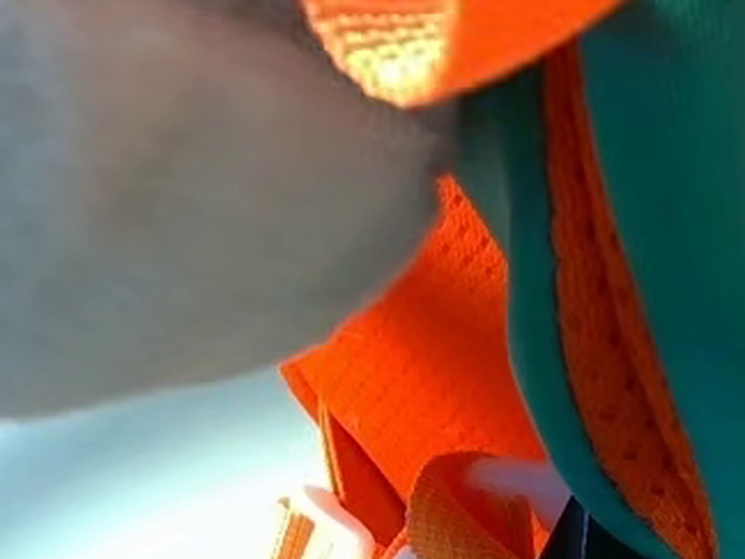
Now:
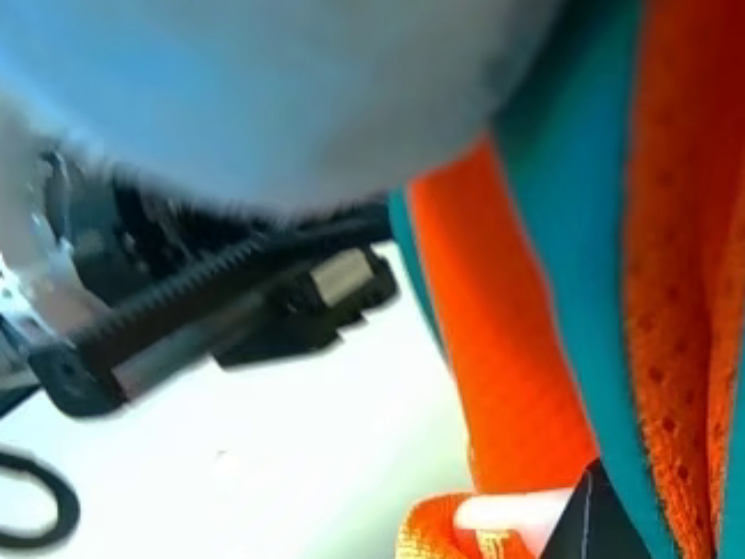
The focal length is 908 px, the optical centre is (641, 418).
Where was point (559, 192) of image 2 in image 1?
moved
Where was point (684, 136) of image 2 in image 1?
moved
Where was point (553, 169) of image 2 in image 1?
moved
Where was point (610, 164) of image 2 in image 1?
moved
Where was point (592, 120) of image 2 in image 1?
moved
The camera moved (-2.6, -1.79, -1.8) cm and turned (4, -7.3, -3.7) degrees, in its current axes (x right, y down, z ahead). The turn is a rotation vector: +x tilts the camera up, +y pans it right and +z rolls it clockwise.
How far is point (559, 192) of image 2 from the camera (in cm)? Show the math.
Match in image 1: it moved, so can't triangulate
Depth by eye ≈ 7.0 cm
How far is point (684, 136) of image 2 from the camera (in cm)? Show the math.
Match in image 1: it moved, so can't triangulate
Depth by eye ≈ 6.7 cm
